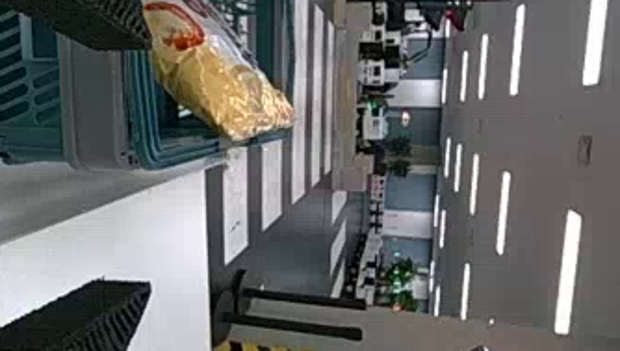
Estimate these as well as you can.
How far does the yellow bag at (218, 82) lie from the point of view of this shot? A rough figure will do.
30 cm.

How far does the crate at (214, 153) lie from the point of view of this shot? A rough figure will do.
29 cm.

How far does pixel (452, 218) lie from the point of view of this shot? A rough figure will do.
1077 cm.

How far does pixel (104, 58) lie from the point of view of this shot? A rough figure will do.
20 cm.

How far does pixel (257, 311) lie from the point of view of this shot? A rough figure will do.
306 cm.

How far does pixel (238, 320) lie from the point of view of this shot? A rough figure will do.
246 cm.

